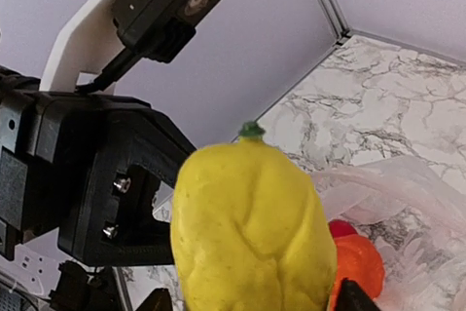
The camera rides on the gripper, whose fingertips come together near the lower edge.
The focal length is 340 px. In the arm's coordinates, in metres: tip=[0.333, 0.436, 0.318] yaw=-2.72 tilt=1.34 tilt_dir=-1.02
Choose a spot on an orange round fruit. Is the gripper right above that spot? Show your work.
Orange round fruit: pixel (360, 262)
Where the gripper would land: (251, 303)
Error right in the picture ≈ 0.007 m
Error up in the picture ≈ 0.094 m
Picture right, in the arm's axes = (cos(yaw), sin(yaw)) = (cos(-2.72), sin(-2.72)) = (-0.912, -0.409)
Picture up, in the arm's axes = (-sin(yaw), cos(yaw)) = (0.409, -0.912)
Move = error right × picture right + error up × picture up = 0.007 × (-0.912, -0.409) + 0.094 × (0.409, -0.912) = (0.032, -0.089) m
New position = tip + move = (0.333, 0.436) + (0.032, -0.089) = (0.365, 0.347) m
Distance to move = √(0.032² + (-0.089)²) = 0.095 m
Lined up (within 0.02 m)? 0.095 ≥ 0.02, so no
